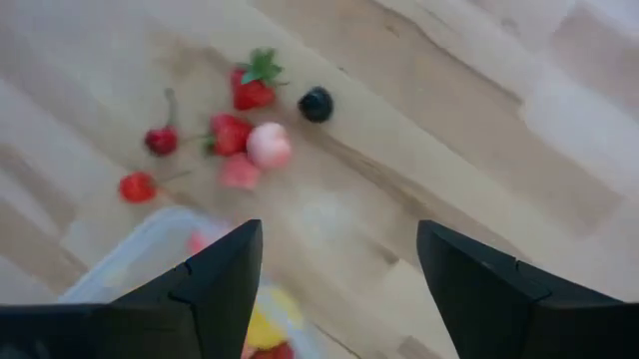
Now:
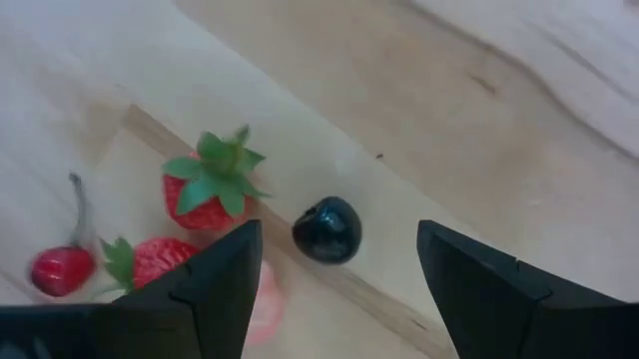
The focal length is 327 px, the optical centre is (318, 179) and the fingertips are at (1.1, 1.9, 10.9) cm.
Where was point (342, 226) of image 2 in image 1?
[323, 101]
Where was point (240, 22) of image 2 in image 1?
out of view
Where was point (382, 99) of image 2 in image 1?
[342, 38]
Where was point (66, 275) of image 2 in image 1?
[165, 143]
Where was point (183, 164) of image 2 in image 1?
[242, 65]
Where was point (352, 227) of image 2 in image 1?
[328, 99]
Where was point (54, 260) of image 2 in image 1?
[156, 136]
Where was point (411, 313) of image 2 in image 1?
[362, 157]
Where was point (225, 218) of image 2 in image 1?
[263, 92]
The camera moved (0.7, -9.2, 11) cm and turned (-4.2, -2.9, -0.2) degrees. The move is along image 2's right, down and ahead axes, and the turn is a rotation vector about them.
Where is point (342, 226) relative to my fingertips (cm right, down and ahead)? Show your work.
Same point in image 1: (323, 101)
Lens distortion: small
With the camera's turn undone = (323, 101) rotated by (4.2, 2.9, 0.2) degrees = (340, 75)
Shift in y = 75 - 226 = -151 px
Pixels from centre = 75 - 179 = -104 px
Depth = (focal length × move down - pixels from centre × move ahead) / shift = (327 × (-9.2) - (-104) × 11) / (-151) = (-3008.4 - (-1144)) / (-151) = -1864.4 / (-151) = 12.3 cm
Right of the camera = (x - centre x) × depth / focal length = (342 - 318) × 12.3 / 327 = 0.9 cm
Down from the camera = (y - centre y) × depth / focal length = (226 - 179) × 12.3 / 327 = 1.8 cm
From the fingertips = (right, down, depth) - fingertips = (0.9, 1.8, 12.3) - (1.1, 1.9, 10.9) = (-0.2, -0.1, 1.4) cm
Between the fingers? maybe
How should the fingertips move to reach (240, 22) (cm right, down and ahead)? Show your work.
Same point in image 1: out of view, so can't triangulate
Depth ≈ 12.9 cm
Right of the camera = (x - centre x) × depth / focal length = (240 - 318) × 12.9 / 327 = -3.1 cm
Down from the camera = (y - centre y) × depth / focal length = (22 - 179) × 12.9 / 327 = -6.2 cm
From the fingertips = (right, down, depth) - fingertips = (-3.1, -6.2, 12.9) - (1.1, 1.9, 10.9) = (-4.2, -8.1, 2.0) cm
Between the fingers? no
